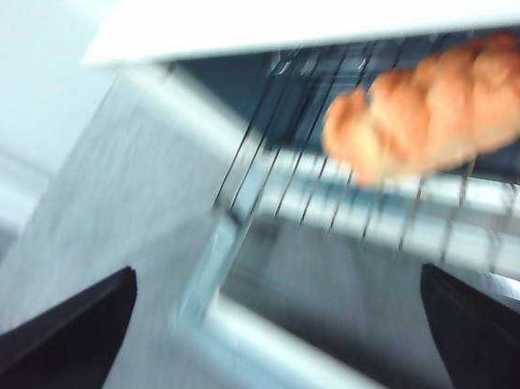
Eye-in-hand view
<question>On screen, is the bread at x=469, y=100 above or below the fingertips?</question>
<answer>above</answer>
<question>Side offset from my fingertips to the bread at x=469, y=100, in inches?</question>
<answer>3.4 in right</answer>
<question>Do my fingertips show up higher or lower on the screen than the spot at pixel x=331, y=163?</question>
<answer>lower</answer>
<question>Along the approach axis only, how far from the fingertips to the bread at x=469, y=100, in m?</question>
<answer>~0.088 m</answer>
